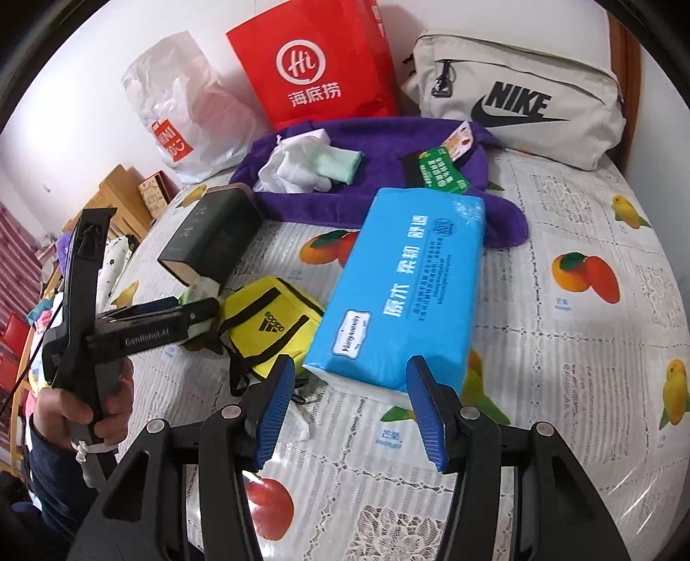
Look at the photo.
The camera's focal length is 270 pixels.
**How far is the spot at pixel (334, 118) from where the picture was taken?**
376 mm.

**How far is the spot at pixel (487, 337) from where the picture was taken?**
175 mm.

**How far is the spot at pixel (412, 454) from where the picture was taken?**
146 mm.

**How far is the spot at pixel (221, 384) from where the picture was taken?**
209 mm.

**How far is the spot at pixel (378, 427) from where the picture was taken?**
163 mm.

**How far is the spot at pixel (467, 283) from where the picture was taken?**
139 mm.

